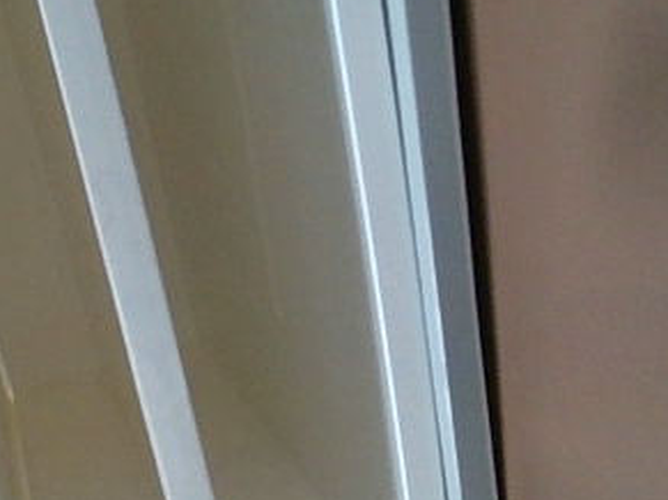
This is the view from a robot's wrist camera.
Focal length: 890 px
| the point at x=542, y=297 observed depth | 21.9 centimetres |
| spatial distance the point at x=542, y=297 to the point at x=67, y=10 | 12.7 centimetres |
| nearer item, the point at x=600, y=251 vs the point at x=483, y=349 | The point at x=600, y=251 |
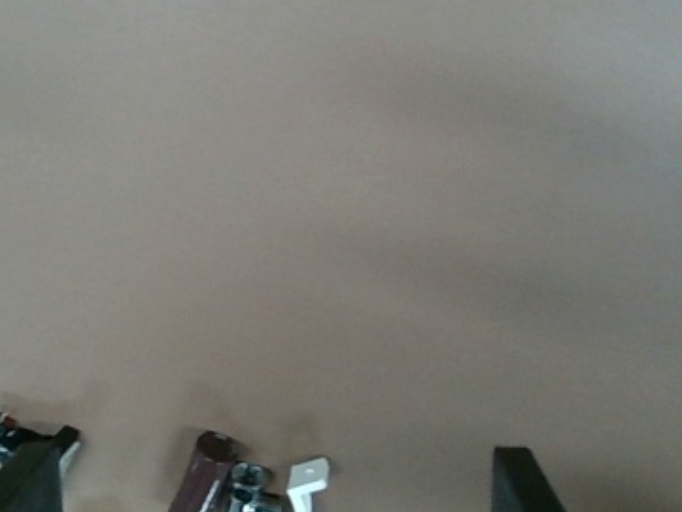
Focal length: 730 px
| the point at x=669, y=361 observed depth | 48.5 centimetres |
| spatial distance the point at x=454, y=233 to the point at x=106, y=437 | 26.7 centimetres |
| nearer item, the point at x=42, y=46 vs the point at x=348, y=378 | The point at x=42, y=46 |
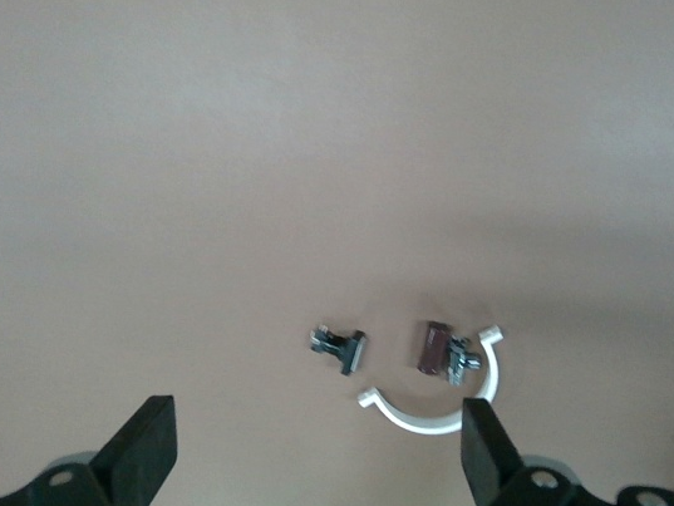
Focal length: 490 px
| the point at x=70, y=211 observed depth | 63.3 centimetres |
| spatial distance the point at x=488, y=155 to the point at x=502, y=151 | 1.6 centimetres |
